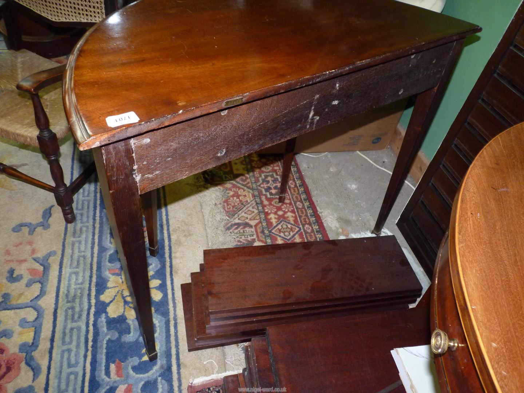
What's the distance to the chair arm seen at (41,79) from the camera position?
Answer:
roughly 160cm
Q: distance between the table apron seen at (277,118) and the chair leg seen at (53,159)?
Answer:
roughly 94cm
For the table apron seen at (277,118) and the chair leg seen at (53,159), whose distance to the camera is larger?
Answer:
the chair leg
